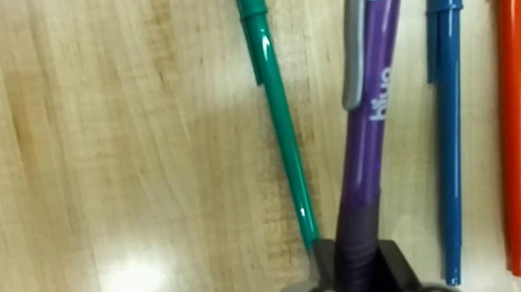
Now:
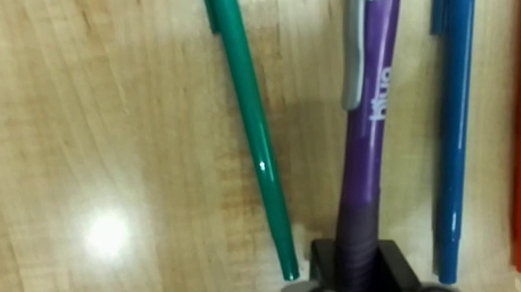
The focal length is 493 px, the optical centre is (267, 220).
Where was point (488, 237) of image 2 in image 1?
[486, 246]
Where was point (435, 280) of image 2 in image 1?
[439, 283]
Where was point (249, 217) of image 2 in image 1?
[286, 230]
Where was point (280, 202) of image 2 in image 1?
[310, 216]
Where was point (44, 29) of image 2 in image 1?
[130, 85]
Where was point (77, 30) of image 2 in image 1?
[155, 85]
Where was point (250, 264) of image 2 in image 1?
[286, 270]
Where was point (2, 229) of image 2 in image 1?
[87, 241]
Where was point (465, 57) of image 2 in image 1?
[456, 99]
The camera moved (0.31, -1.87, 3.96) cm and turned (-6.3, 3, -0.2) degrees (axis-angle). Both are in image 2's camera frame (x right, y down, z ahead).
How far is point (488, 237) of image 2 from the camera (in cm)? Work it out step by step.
Match in image 1: (486, 246)
Lens distortion: small
With the camera's turn undone = (486, 246) rotated by (6.3, -3, 0.2) degrees = (456, 192)
Disparity in y = 192 - 237 = -45 px
Pixels from centre = 192 - 220 = -28 px
Depth = (focal length · move down - pixels from centre · move ahead) / disparity = (493 · (-1.87) - (-28) · 3.96) / (-45) = (-921.91 - (-110.88)) / (-45) = -811.03 / (-45) = 18.0 cm
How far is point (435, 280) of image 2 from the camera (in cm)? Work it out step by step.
Match in image 1: (439, 283)
Lens distortion: small
With the camera's turn undone = (439, 283) rotated by (6.3, -3, 0.2) degrees = (409, 228)
Disparity in y = 228 - 280 = -52 px
Pixels from centre = 228 - 220 = 8 px
Depth = (focal length · move down - pixels from centre · move ahead) / disparity = (493 · (-1.87) - 8 · 3.96) / (-52) = (-921.91 - 31.68) / (-52) = -953.59 / (-52) = 18.3 cm
